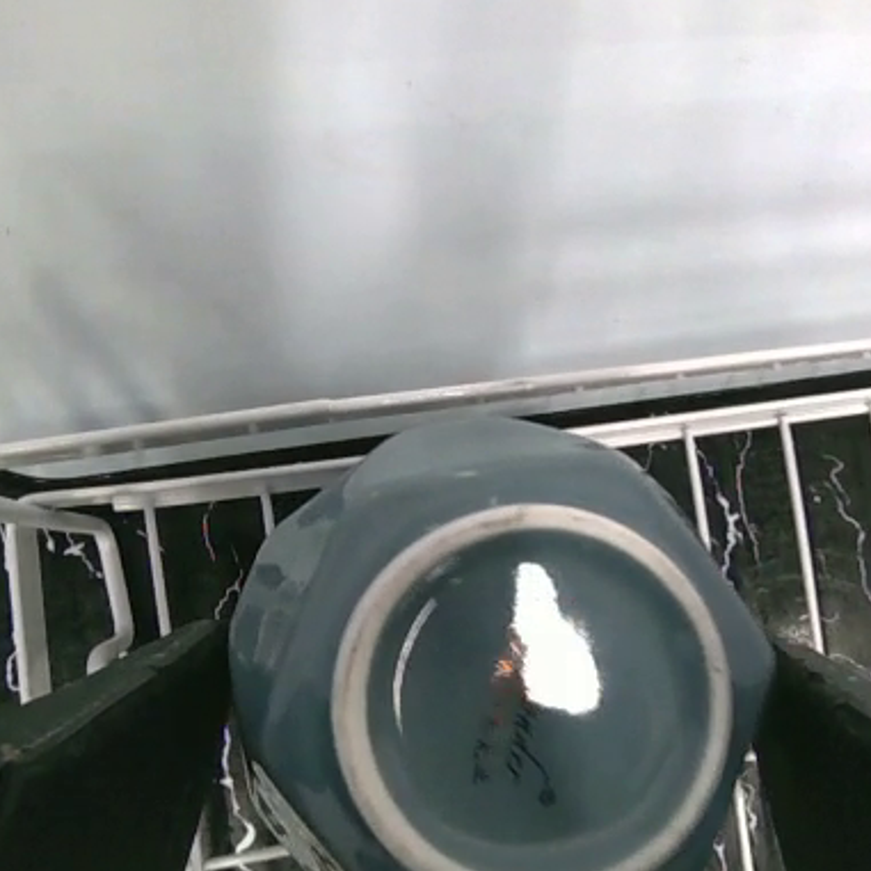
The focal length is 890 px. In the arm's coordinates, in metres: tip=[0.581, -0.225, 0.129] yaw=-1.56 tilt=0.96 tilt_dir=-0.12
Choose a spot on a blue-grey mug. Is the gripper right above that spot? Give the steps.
Blue-grey mug: at (506, 707)
Where the gripper would land: (485, 647)
Offset right in the image ≈ -0.006 m (measured in the arm's xy plane; from this camera angle, the point appears right of the landing spot)
Offset up in the image ≈ -0.004 m
Image right, in the arm's axes = (cos(yaw), sin(yaw)) = (cos(-1.56), sin(-1.56)) = (0.011, -1.000)
Image up, in the arm's axes = (-sin(yaw), cos(yaw)) = (1.000, 0.011)
Move = offset right · image right + offset up · image up = -0.006 · (0.011, -1.000) + (-0.004) · (1.000, 0.011) = (-0.004, 0.006) m
Goal = tip + move = (0.581, -0.225) + (-0.004, 0.006) = (0.577, -0.219) m
Distance to move = √((-0.004)² + 0.006²) = 0.007 m
Lined up (within 0.02 m)? 0.007 < 0.02, so yes
